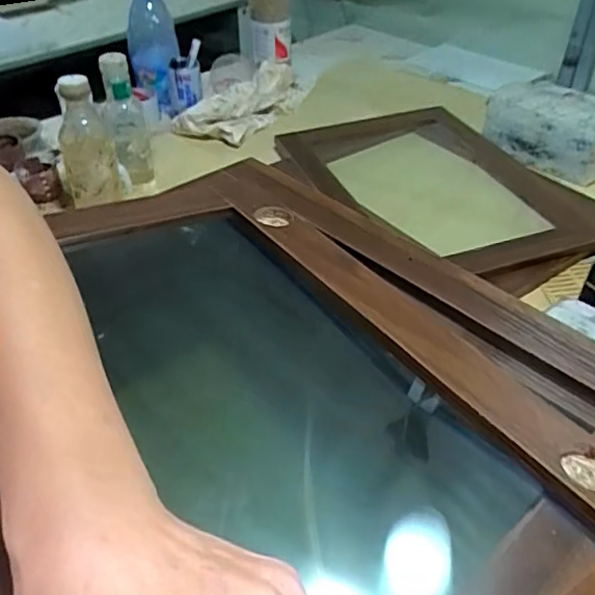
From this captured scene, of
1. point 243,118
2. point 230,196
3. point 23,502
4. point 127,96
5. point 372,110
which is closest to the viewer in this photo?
point 23,502

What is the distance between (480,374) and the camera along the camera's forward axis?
0.373 meters

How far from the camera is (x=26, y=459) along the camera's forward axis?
0.648 ft

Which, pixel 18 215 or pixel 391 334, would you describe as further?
pixel 391 334

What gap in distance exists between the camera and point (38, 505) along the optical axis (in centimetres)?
18.8

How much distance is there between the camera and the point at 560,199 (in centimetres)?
97.4

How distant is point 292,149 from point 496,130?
1.198 feet

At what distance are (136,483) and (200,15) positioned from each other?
1.729m

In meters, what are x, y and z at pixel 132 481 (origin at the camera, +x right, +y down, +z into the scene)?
(-0.059, 0.066, 0.205)

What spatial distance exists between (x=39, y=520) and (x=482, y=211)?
1.044m

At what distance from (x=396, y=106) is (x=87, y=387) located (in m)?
1.154

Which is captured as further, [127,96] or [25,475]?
[127,96]

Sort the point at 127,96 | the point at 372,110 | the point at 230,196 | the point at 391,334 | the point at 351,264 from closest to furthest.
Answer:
1. the point at 391,334
2. the point at 351,264
3. the point at 230,196
4. the point at 127,96
5. the point at 372,110

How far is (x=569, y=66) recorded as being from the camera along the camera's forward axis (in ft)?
3.909

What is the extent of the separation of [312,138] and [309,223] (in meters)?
0.526

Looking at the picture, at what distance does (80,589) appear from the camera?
15.8 cm

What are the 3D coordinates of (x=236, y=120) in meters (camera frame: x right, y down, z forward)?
(-0.119, -0.343, 1.125)

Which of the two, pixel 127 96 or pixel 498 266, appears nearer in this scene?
pixel 498 266

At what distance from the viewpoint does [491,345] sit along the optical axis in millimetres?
423

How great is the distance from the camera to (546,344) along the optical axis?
1.360 feet

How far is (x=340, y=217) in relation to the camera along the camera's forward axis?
0.547m

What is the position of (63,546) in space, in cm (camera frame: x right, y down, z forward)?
(-7.1, 7.5, 17.3)

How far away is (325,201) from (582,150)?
0.574 meters
